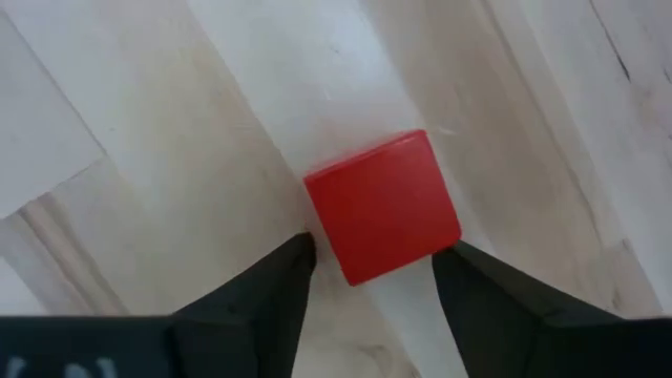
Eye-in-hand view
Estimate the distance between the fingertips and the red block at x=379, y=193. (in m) 0.030 meters.
